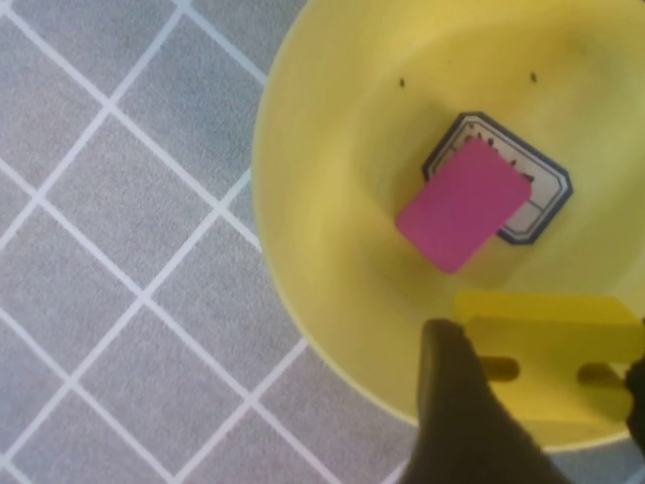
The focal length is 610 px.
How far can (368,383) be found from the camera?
14.2 centimetres

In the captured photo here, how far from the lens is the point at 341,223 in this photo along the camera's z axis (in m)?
0.17

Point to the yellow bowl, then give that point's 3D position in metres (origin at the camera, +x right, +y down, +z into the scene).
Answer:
(323,183), at (0.002, -0.019, 0.171)

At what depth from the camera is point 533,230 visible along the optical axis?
17.3cm

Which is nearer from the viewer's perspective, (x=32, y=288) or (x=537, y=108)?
(x=537, y=108)

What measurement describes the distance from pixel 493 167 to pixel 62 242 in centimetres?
13.7

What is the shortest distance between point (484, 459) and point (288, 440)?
0.13 metres

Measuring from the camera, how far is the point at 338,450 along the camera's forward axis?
7.49 inches

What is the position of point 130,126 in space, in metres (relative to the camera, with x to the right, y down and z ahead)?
(-0.058, -0.039, 0.194)

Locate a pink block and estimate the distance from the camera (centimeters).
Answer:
[464, 206], 16.5 centimeters

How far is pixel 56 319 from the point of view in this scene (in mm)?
205

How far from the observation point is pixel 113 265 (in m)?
0.20

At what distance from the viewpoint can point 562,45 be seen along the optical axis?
0.17 meters

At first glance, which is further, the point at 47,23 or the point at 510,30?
the point at 47,23

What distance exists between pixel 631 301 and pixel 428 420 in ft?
0.35

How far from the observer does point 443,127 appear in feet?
0.57

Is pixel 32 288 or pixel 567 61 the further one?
pixel 32 288

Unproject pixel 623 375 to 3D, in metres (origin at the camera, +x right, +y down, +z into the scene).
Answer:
(0.061, 0.025, 0.121)

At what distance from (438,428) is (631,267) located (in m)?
0.12
